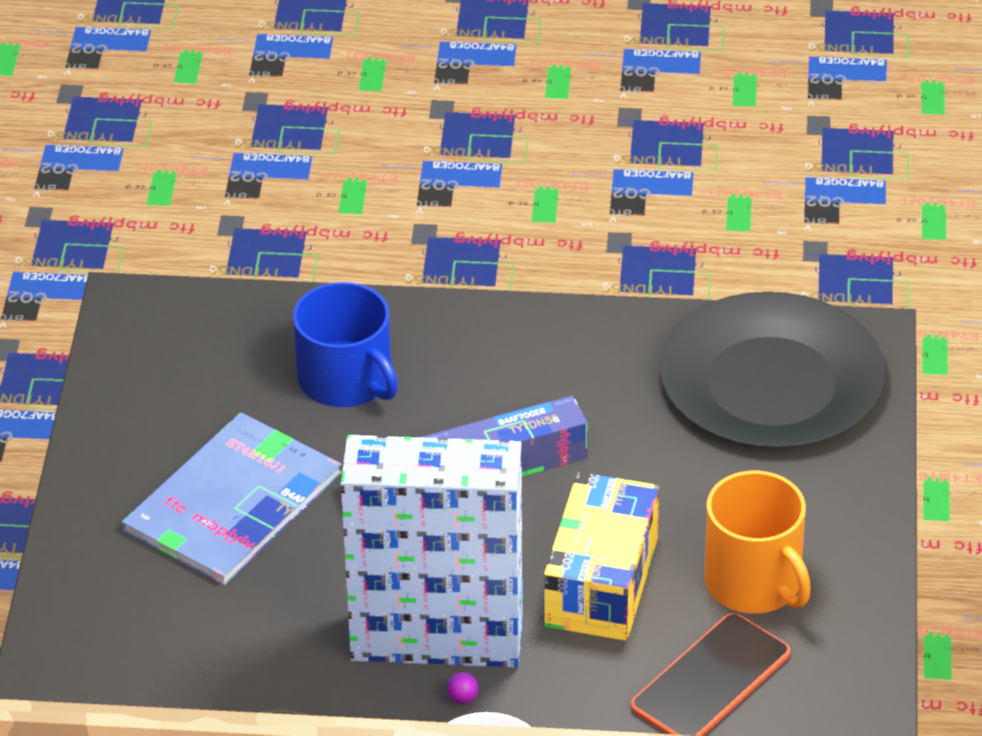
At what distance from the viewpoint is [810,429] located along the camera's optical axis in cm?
343.8

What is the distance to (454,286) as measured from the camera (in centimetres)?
453.7

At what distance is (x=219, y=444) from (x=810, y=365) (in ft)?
1.836

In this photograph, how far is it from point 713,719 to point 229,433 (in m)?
0.554

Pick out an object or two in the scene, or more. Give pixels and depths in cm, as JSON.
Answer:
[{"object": "box", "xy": [433, 550], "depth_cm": 315.1}, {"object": "mug", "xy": [343, 345], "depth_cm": 343.2}]

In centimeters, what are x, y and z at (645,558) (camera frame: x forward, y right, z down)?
(330.0, 13.7, 16.8)

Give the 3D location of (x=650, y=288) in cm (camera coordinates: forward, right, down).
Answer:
(452.9, 19.3, -9.6)

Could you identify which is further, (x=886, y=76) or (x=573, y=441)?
(x=886, y=76)

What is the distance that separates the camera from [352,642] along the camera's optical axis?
3.238 meters

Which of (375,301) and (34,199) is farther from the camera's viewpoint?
(34,199)

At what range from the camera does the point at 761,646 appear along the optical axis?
3.251 metres

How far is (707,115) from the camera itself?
4764 mm

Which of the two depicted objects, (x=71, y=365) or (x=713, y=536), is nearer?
(x=713, y=536)

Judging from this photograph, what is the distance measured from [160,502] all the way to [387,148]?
1412mm

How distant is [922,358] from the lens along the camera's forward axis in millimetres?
4435

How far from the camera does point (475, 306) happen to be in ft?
11.754

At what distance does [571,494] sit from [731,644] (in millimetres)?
196

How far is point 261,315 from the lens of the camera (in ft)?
11.734
